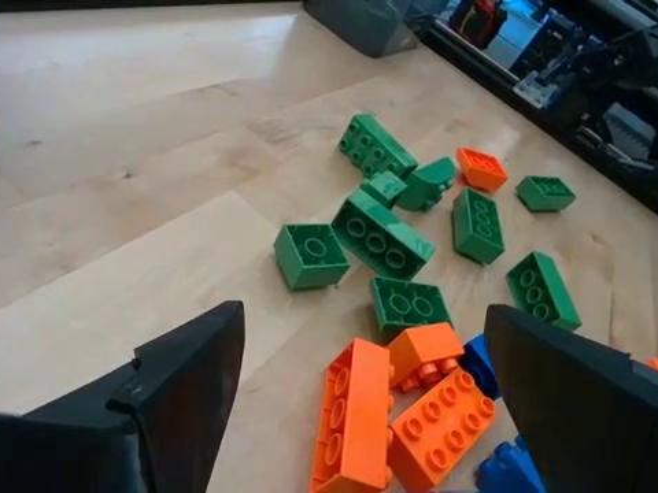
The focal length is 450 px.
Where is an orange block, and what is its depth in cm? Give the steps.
Location: (439, 426)
Edges: (411, 405), (462, 456)
Span in the image = √((462 − 411)² + (456 − 405)²) = 72 px
Physical span ≈ 3.3 cm
Depth = focal length × physical span ÷ span in the image = 450 × 3.3 ÷ 72 = 20.6 cm
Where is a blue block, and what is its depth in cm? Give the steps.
Location: (476, 363)
Edges: (468, 341), (484, 393)
Span in the image = √((484 − 468)² + (393 − 341)²) = 54 px
Physical span ≈ 3.0 cm
Depth = focal length × physical span ÷ span in the image = 450 × 3.0 ÷ 54 = 25.0 cm
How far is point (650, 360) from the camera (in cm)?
35.9
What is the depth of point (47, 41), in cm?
31.0
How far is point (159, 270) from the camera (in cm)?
22.8
